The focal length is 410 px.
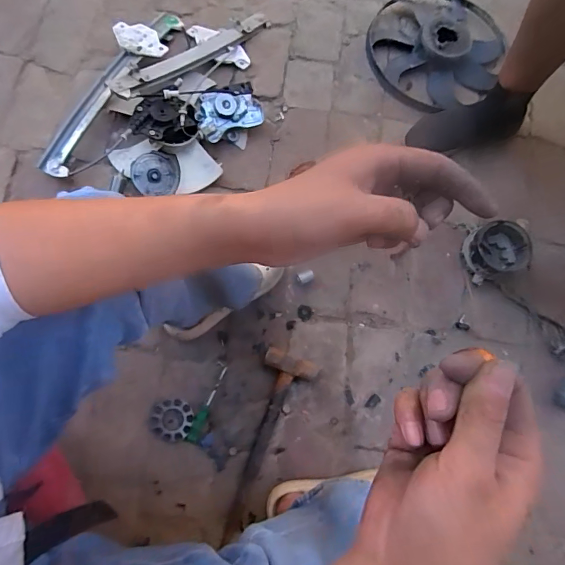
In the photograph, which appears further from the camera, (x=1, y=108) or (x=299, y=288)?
(x=1, y=108)

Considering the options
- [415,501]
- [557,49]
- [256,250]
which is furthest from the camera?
[557,49]

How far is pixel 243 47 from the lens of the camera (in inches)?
38.16

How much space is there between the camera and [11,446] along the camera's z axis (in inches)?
16.60

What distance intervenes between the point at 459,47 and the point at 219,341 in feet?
2.75

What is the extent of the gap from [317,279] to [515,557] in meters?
0.62

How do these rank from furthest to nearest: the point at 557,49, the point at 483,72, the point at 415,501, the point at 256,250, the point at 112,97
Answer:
the point at 483,72 > the point at 112,97 > the point at 557,49 > the point at 256,250 > the point at 415,501

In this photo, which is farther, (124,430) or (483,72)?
(483,72)

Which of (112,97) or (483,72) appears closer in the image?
(112,97)

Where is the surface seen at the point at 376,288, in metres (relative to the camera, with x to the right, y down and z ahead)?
(0.192, 0.014, 0.859)

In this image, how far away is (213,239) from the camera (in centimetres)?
26.0

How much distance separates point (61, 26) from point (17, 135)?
0.975ft

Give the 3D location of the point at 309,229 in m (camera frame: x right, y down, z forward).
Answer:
(0.016, -0.030, 0.242)

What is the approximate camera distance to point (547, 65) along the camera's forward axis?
75.7 cm

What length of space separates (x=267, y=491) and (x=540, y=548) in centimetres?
50.4

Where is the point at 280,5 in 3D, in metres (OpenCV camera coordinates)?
(-0.006, -0.682, 1.028)

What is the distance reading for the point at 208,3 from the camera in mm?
1028

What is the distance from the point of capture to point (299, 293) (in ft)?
2.71

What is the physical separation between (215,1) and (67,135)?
1.697 feet

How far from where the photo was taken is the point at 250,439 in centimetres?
75.6

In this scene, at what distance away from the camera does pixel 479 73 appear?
969 mm

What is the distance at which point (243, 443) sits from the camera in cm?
75.5

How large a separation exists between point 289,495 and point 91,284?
572 mm
